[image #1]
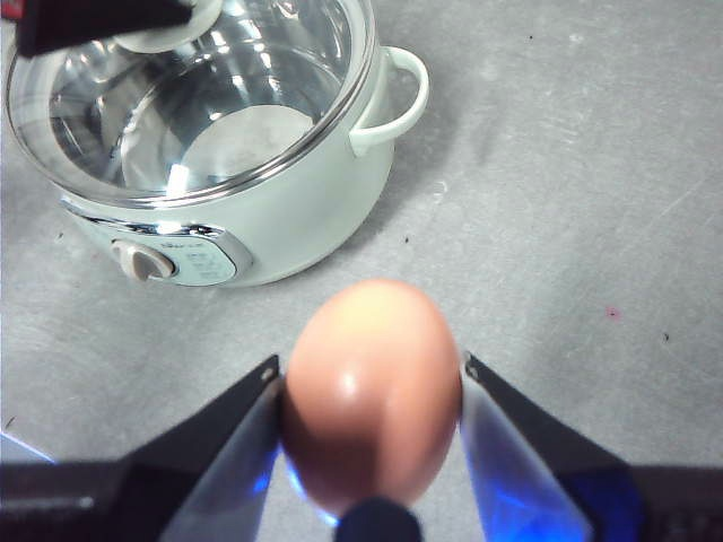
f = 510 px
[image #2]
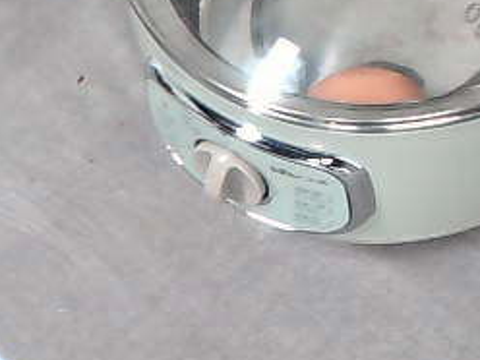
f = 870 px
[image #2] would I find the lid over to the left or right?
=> Right
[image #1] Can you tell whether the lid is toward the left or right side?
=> Left
